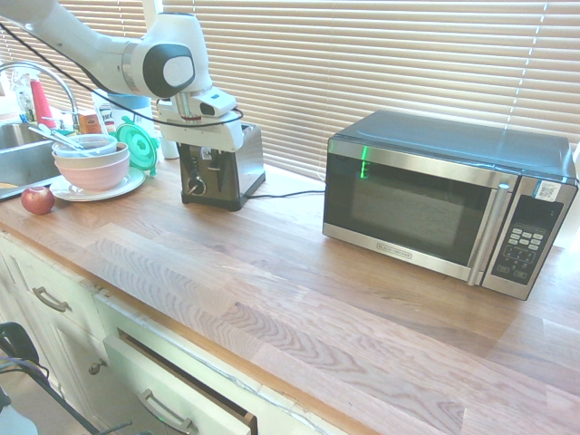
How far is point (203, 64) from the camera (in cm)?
66.2
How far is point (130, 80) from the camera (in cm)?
58.1
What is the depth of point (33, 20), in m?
0.432
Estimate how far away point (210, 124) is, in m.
0.713
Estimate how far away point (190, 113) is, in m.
0.693
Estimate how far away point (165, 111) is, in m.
0.749
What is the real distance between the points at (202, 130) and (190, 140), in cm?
4.5
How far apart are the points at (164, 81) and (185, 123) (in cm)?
16.7
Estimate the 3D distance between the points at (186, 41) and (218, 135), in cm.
17.6
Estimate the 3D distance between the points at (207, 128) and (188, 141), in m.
0.068
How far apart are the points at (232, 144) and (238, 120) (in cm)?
5.1
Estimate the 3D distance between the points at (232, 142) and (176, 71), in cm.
16.7
